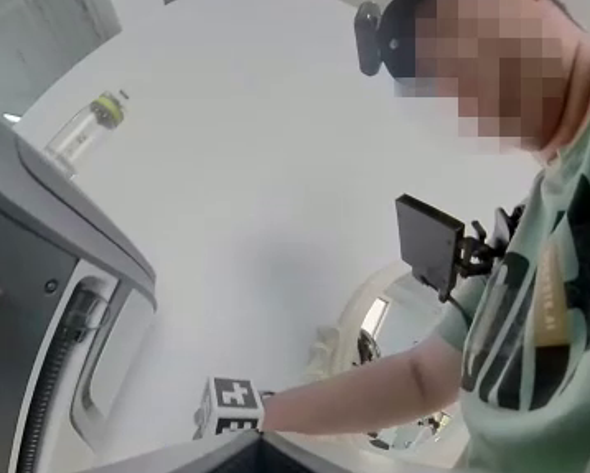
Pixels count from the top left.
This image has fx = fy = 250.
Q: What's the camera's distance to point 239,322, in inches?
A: 24.9in.
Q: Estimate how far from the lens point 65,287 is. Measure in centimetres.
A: About 17.3cm.
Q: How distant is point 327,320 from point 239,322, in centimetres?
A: Just about 24.3cm.
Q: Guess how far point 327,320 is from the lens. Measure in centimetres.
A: Somewhere near 65.9cm.
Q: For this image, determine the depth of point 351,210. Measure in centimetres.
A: Its depth is about 83.0cm.
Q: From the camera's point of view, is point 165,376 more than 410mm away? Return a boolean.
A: true
